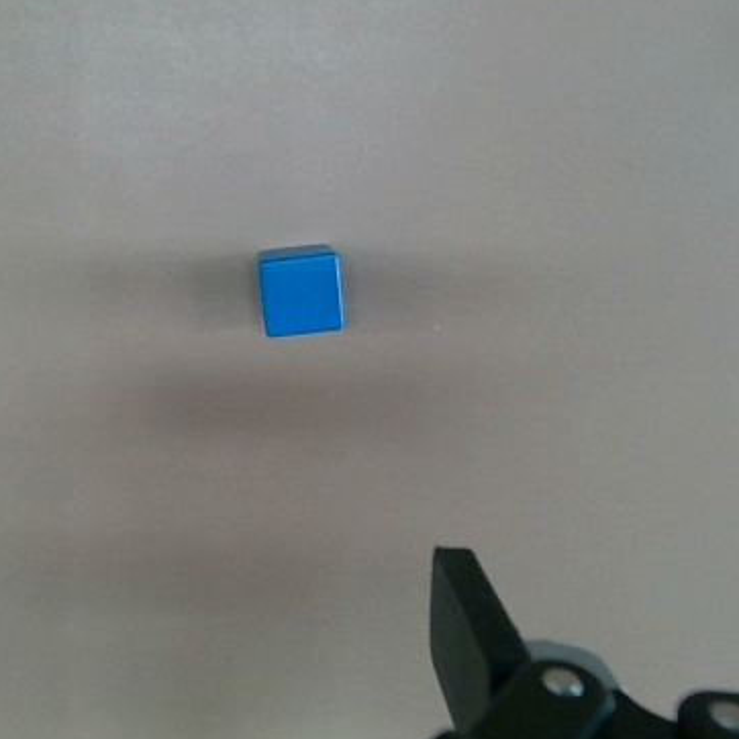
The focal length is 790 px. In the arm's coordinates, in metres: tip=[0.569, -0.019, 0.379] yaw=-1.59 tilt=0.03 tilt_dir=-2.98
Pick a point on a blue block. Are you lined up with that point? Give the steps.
Blue block: pixel (301, 280)
Spot straight below the gripper: (234, 282)
Error right in the image ≈ 0.043 m
Error up in the image ≈ 0.008 m
Image right, in the arm's axes = (cos(yaw), sin(yaw)) = (cos(-1.59), sin(-1.59)) = (-0.019, -1.000)
Image up, in the arm's axes = (-sin(yaw), cos(yaw)) = (1.000, -0.019)
Move = error right × image right + error up × image up = 0.043 × (-0.019, -1.000) + 0.008 × (1.000, -0.019) = (0.007, -0.043) m
New position = tip + move = (0.569, -0.019) + (0.007, -0.043) = (0.576, -0.062) m
Length of the move = √(0.007² + (-0.043)²) = 0.044 m
Lined up (within 0.02 m)? 0.044 ≥ 0.02, so no
